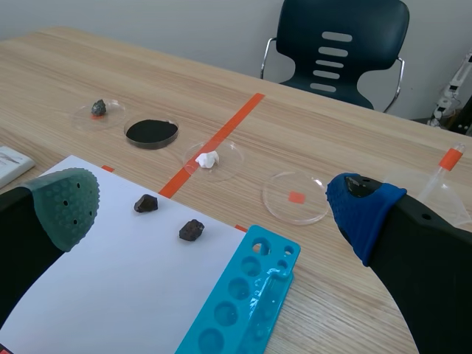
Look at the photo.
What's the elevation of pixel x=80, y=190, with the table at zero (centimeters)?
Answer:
22.3
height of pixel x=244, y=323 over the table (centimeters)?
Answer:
7.4
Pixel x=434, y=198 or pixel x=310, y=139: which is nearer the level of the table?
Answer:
pixel x=310, y=139
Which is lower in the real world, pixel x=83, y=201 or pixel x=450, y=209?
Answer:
pixel x=450, y=209
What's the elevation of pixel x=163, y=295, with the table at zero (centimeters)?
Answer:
0.0
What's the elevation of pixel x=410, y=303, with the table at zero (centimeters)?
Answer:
22.3
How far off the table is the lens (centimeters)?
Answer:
30.0
